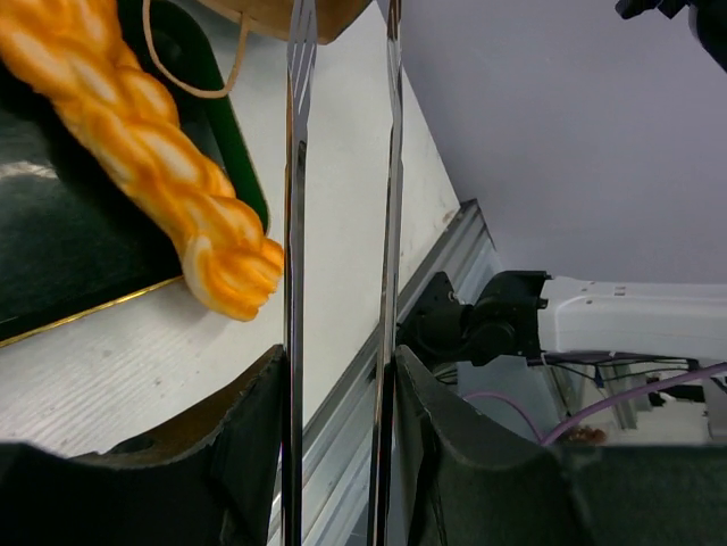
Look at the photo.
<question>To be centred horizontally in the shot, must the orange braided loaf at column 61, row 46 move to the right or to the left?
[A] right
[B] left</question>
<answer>[A]</answer>
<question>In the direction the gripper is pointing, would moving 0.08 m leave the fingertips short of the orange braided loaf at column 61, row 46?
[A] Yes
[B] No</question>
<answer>[A]</answer>
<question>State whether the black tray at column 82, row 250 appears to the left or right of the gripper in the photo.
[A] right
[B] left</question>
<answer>[B]</answer>
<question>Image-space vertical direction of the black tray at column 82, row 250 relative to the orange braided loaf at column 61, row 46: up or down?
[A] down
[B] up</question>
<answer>[A]</answer>
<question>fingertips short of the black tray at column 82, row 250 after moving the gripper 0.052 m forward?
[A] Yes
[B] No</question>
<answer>[A]</answer>
